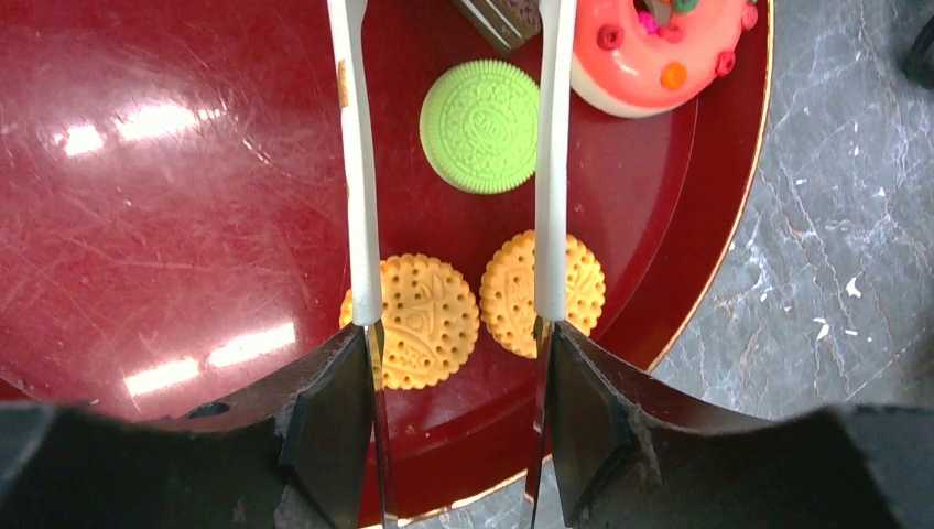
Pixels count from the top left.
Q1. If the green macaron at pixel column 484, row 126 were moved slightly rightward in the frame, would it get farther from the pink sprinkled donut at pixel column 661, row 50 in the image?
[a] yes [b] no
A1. b

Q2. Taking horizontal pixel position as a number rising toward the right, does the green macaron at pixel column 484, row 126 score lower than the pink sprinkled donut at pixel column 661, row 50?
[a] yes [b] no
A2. a

